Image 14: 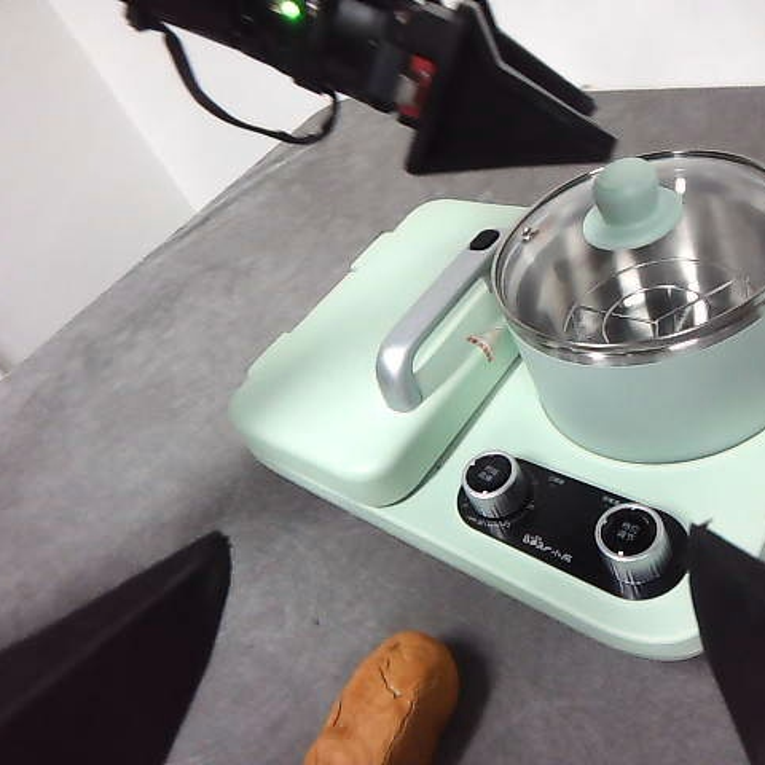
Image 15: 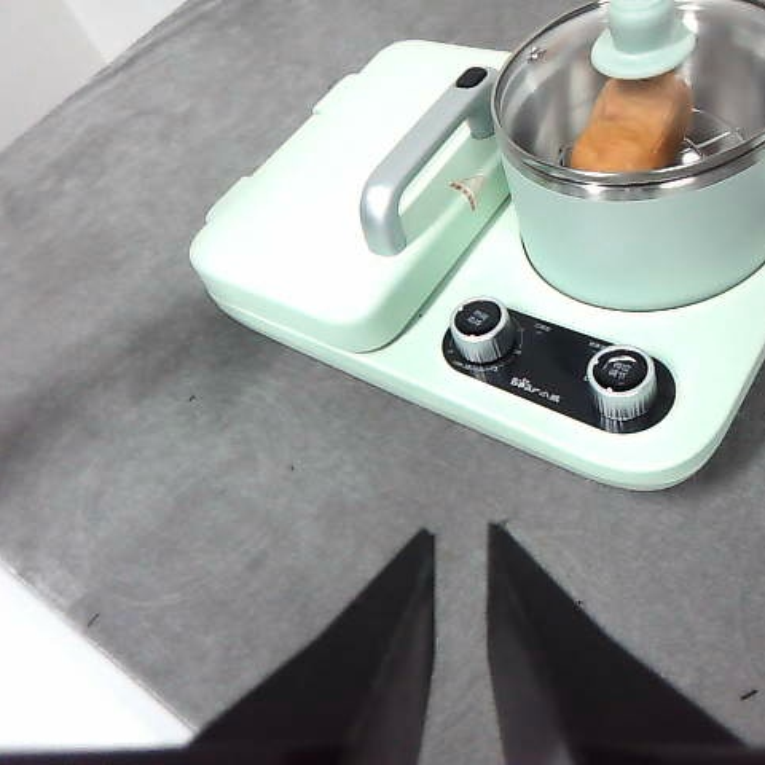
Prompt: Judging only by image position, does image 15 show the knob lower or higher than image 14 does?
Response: higher

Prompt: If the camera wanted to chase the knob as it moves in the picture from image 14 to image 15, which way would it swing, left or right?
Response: left

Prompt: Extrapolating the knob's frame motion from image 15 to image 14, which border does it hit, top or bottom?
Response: bottom

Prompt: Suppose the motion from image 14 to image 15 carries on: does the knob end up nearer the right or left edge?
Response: left

